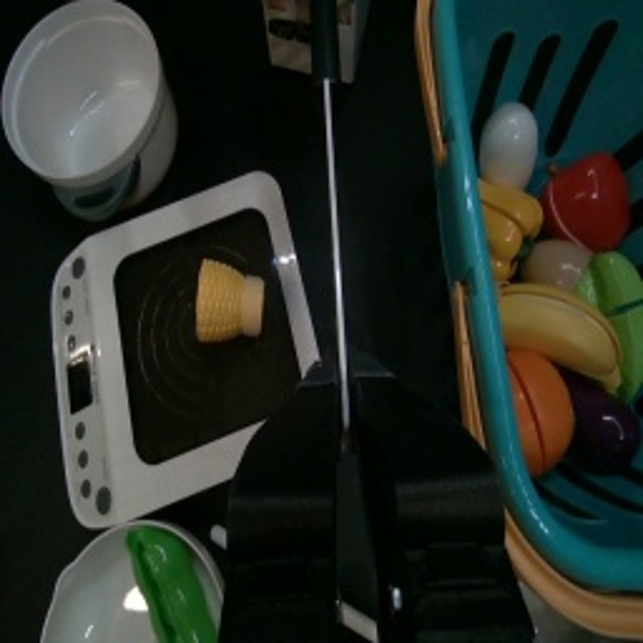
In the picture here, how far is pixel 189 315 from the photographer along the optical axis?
30.2 cm

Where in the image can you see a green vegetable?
(159, 583)
